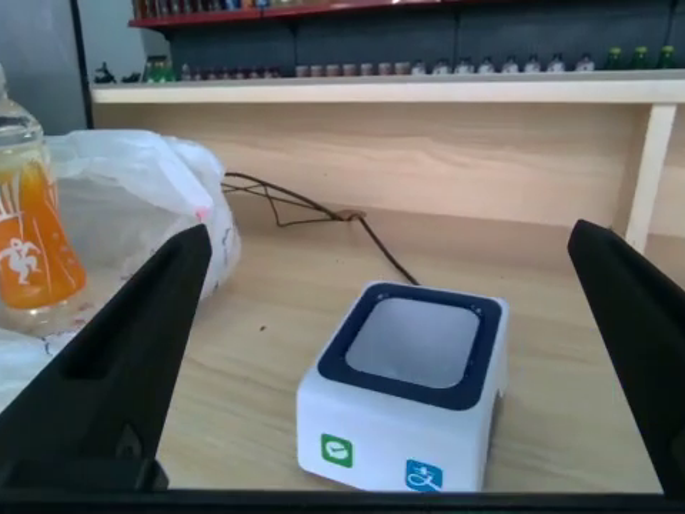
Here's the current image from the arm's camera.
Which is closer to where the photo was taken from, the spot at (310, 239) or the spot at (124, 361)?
the spot at (124, 361)
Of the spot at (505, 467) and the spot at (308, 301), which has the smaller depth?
the spot at (505, 467)
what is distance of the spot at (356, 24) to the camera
173 cm
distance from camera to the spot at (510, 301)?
38 cm
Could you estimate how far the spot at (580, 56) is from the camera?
150 cm
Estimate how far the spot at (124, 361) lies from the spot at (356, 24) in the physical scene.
187 cm
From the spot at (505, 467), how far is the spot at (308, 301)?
22 cm
